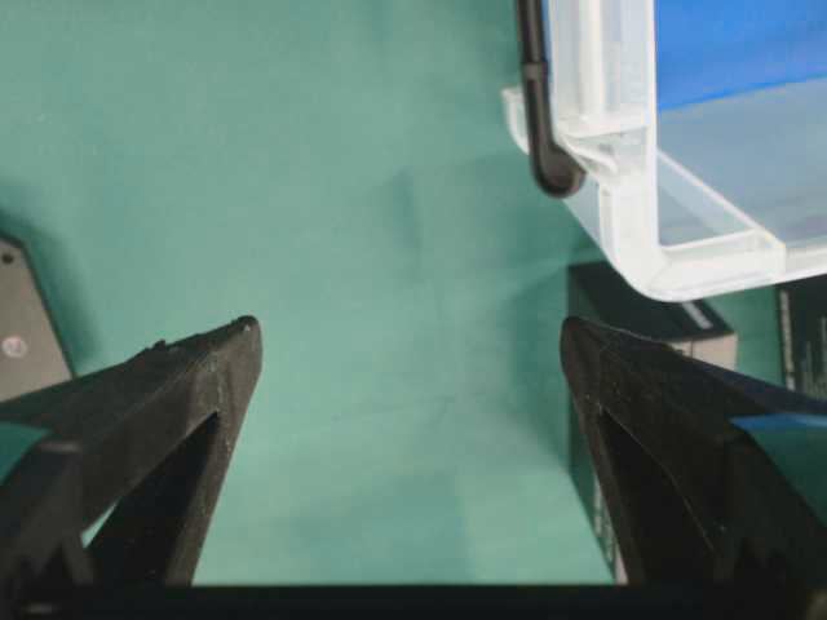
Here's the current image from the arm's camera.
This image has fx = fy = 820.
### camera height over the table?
It's 38.2cm up.

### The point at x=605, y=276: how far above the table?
Its height is 1.7cm.

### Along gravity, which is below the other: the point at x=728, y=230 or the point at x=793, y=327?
The point at x=793, y=327 is lower.

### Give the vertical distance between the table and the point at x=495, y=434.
Its height is 0.0cm.

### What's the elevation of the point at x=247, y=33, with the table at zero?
It's 0.0cm up.

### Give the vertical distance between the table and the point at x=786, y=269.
It's 16.0cm up.

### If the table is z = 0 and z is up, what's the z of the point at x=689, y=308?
It's 6.3cm up.

